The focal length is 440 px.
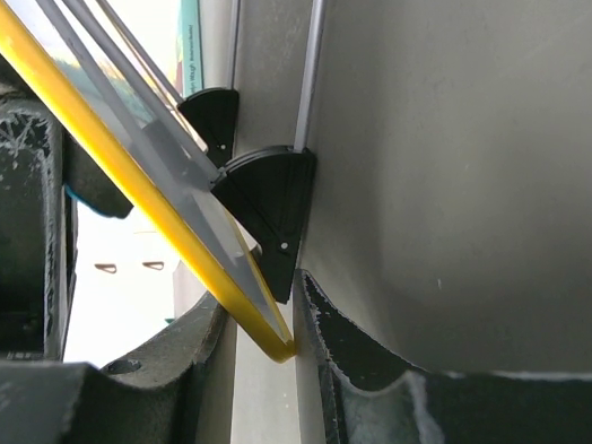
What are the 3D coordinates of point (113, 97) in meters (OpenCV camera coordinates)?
(-0.047, -0.032, 0.113)

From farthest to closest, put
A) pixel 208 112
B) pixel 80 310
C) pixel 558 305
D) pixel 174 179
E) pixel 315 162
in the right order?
pixel 80 310, pixel 208 112, pixel 315 162, pixel 174 179, pixel 558 305

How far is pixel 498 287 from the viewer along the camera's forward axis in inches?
3.65

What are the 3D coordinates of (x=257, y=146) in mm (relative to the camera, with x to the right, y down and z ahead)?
(-24, -46, 269)

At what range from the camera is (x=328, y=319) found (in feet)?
0.344

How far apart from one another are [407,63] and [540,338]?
0.077 metres

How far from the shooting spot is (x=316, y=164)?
18.6cm

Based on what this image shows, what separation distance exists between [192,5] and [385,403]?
0.579 metres

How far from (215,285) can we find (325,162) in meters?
0.085

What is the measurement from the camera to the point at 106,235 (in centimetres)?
67.3

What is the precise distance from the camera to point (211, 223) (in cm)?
13.3

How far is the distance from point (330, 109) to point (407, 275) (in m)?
0.077

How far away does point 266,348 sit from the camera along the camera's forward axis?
0.397 feet

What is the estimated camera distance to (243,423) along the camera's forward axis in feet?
1.079

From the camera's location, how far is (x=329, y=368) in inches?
3.04

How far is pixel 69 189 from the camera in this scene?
129 mm

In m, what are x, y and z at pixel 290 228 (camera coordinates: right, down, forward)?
(-0.002, 0.003, 0.194)

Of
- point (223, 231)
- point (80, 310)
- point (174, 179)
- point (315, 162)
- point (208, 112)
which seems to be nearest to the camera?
point (174, 179)

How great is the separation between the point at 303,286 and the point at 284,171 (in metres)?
0.065

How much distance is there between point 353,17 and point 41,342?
14.9 cm

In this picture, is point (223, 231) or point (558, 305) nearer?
point (558, 305)

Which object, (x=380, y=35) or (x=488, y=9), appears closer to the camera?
(x=488, y=9)
